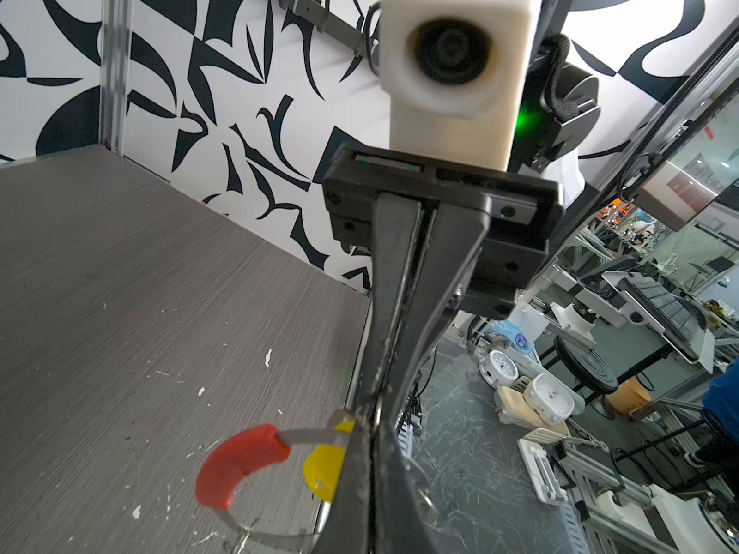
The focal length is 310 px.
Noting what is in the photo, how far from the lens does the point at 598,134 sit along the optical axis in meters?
0.595

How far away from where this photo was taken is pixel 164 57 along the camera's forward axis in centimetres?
64.6

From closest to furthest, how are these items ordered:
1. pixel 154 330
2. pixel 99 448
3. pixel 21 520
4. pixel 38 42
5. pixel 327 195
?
pixel 327 195 < pixel 21 520 < pixel 99 448 < pixel 154 330 < pixel 38 42

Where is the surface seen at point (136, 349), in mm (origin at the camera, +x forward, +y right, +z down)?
(441, -327, 94)

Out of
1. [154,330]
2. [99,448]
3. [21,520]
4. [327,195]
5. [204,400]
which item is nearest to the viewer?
[327,195]

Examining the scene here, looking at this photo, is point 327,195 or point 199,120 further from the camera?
point 199,120

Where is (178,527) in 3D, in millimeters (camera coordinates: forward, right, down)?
(340, -202, 248)

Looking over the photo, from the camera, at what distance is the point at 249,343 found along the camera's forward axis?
21.00 inches

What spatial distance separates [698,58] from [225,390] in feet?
3.064

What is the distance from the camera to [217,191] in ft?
2.557

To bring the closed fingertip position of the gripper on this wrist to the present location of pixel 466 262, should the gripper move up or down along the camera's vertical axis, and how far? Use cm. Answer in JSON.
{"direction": "up", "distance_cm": 5.3}

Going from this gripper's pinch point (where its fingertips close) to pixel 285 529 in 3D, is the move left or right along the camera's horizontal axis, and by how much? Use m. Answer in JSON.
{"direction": "left", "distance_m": 0.100}

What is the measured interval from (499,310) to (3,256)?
64.9 centimetres

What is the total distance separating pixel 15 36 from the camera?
19.54 inches

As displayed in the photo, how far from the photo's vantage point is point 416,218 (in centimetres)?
12.2

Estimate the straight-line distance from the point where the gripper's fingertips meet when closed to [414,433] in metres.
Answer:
0.520

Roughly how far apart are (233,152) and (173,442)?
0.580 meters

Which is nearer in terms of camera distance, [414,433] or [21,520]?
[21,520]

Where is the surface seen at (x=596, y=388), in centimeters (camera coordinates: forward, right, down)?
(146.4, 106.4, 48.3)

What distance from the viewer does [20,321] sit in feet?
1.304

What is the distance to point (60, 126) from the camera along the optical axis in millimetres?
629

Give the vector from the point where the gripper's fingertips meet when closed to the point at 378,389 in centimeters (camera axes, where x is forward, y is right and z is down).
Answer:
(0.8, 0.3, -1.3)

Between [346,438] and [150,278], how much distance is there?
55.8 cm

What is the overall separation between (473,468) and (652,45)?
76.3 cm

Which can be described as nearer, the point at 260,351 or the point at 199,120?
the point at 260,351

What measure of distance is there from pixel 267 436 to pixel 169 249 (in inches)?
23.14

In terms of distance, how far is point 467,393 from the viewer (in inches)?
27.74
